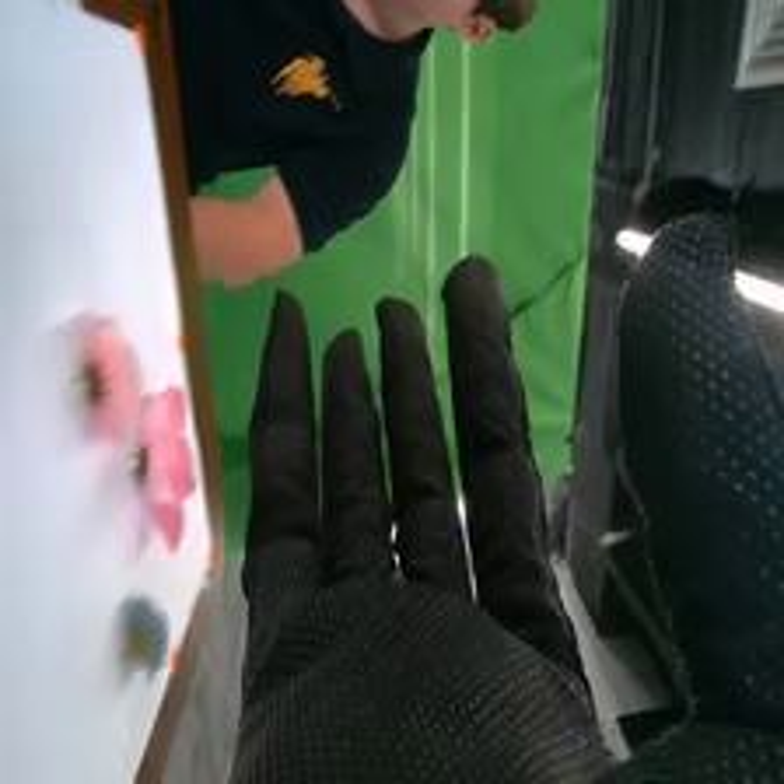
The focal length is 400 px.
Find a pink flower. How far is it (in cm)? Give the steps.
Pixel: (110, 372)
Opposite edges: (82, 381), (138, 381)
Span in the image = 138 - 82 = 56 px
True span: about 3.3 cm
Depth = focal length * true span / span in the image = 400 * 3.3 / 56 = 23.6 cm
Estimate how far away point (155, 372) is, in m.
0.335
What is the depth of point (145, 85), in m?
0.335
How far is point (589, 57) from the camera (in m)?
1.337
